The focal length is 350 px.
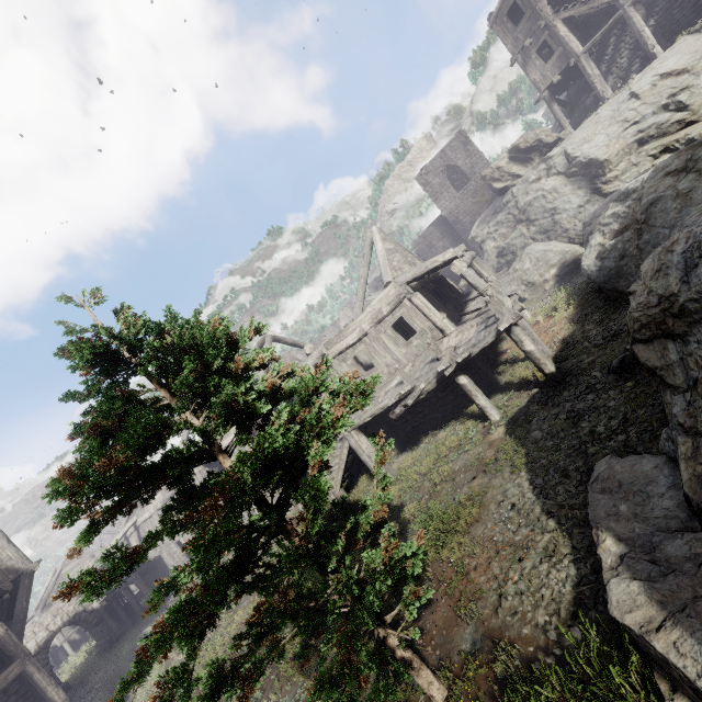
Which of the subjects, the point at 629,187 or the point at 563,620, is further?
the point at 629,187

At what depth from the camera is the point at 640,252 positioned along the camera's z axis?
1047 cm

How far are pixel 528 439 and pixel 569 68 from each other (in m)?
24.1

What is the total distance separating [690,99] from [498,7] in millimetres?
13066

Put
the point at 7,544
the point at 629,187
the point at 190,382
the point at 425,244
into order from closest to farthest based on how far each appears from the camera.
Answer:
the point at 190,382 < the point at 629,187 < the point at 7,544 < the point at 425,244

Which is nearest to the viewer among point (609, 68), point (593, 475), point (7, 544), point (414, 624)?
point (593, 475)

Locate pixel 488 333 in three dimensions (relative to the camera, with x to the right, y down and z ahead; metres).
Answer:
(4.19, -0.52, 10.68)

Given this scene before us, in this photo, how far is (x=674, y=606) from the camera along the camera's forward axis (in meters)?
3.58

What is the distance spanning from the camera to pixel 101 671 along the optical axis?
803 inches

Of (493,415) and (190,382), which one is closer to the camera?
(190,382)

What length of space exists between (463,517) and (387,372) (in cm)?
737

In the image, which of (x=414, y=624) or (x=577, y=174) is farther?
(x=577, y=174)

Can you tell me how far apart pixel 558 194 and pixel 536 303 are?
19.5 ft

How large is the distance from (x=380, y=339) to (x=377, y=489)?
937 centimetres

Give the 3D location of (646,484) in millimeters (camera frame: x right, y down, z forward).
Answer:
(4264, 1922, 5062)

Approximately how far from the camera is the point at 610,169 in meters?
16.1

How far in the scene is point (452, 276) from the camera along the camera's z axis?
39281mm

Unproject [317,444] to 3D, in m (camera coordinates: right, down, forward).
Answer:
(-0.38, 1.07, 4.00)

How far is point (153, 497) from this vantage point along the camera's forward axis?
5.08 metres

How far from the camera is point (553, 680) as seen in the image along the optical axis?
417 cm

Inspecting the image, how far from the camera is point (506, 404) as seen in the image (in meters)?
11.8

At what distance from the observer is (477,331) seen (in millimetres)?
12023

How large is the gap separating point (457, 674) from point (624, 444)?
200 inches
